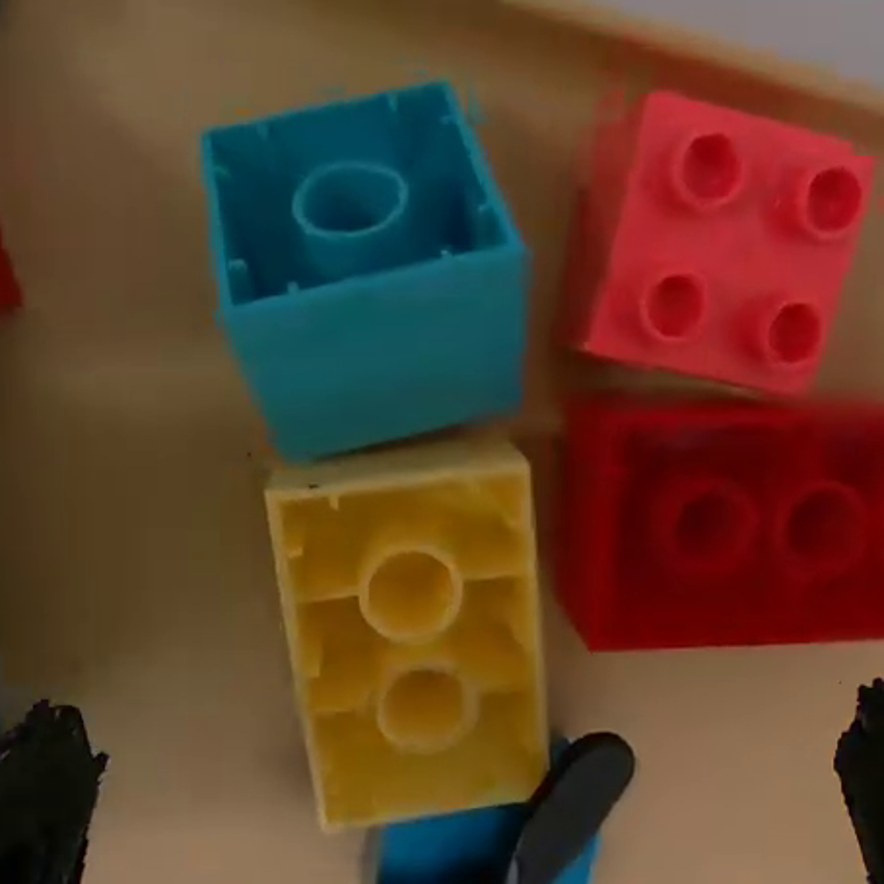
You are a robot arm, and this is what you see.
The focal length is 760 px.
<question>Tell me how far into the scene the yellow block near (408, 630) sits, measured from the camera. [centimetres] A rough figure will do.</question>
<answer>10 centimetres</answer>
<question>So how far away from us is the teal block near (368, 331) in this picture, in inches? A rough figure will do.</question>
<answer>3 inches</answer>
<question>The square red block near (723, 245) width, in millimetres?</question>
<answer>36 millimetres</answer>
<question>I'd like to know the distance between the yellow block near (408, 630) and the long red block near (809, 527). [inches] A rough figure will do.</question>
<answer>2 inches</answer>
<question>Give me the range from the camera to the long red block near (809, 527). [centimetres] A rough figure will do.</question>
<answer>11 centimetres</answer>
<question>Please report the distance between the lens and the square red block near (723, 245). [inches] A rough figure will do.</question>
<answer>4 inches</answer>
